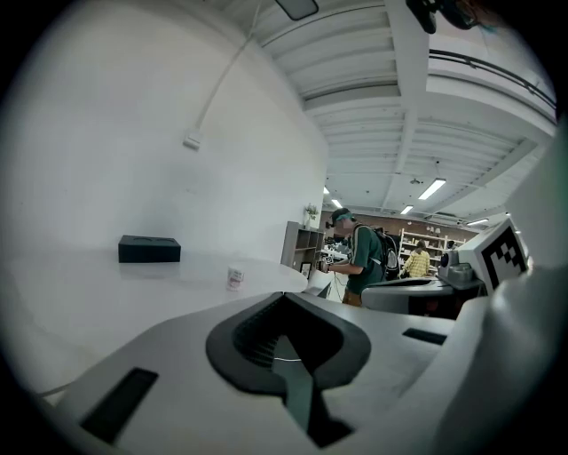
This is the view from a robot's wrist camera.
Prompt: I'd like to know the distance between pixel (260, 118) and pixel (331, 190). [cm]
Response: roughly 388.7 centimetres

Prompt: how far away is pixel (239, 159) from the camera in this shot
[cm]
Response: Roughly 78.5 centimetres from the viewpoint.

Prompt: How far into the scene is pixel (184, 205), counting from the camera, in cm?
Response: The camera is 56.7 centimetres from pixel (184, 205).

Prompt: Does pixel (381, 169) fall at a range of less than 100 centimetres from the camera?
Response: no

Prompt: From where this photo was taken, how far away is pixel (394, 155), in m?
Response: Pixel (394, 155) sits about 1.926 metres away.

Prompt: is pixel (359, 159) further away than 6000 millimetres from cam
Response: no

